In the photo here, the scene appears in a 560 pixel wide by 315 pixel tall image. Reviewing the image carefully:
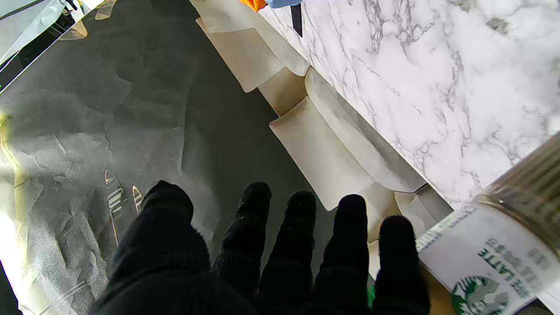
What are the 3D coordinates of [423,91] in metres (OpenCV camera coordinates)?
(0.151, -0.077, 0.242)

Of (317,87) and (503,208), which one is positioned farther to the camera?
(317,87)

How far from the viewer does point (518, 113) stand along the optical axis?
16.9 cm

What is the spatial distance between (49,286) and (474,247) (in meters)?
1.010

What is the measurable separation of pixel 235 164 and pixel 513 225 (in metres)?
0.615

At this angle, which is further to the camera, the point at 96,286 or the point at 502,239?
the point at 96,286

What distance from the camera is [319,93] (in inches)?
26.72

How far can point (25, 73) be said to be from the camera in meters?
0.929

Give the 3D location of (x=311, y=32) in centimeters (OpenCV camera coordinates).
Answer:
(5.8, -21.4, 37.9)

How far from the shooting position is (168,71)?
30.06 inches

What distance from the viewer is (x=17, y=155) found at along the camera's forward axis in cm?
84.8

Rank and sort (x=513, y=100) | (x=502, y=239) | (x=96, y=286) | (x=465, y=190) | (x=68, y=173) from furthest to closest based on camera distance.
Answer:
(x=68, y=173) > (x=96, y=286) > (x=465, y=190) > (x=513, y=100) > (x=502, y=239)

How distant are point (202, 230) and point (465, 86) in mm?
624

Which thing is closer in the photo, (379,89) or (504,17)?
(504,17)

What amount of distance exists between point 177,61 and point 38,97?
1.933 ft

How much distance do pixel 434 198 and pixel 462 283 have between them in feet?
1.760

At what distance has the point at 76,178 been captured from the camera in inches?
30.54

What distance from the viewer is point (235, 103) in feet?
2.371

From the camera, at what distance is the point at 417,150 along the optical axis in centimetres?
34.0

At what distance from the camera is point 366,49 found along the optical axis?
280mm

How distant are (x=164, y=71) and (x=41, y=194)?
1.907 feet

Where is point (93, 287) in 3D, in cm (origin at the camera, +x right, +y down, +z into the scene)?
(-51.2, 33.9, 66.7)

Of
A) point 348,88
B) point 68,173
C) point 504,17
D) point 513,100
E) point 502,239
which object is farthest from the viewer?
point 68,173
